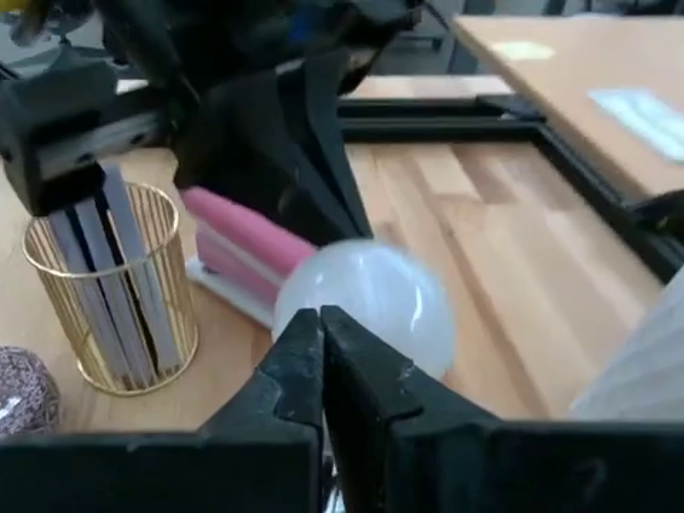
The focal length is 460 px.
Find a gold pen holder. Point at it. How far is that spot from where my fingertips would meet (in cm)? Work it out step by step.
Where the fingertips would meet: at (323, 331), depth: about 10.9 cm
Gold pen holder: at (138, 368), depth: about 26.5 cm
Ahead = object depth - fingertip depth = 26.5 - 10.9 = 15.6 cm
Right of the fingertips: about -9.1 cm
Down from the fingertips: about 4.8 cm
Distance = sqrt(ahead^2 + right^2 + down^2) = sqrt(15.6^2 + (-9.1)^2 + 4.8^2) = 18.7 cm
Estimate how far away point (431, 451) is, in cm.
4.7
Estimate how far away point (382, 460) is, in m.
0.06
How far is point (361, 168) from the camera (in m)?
0.46
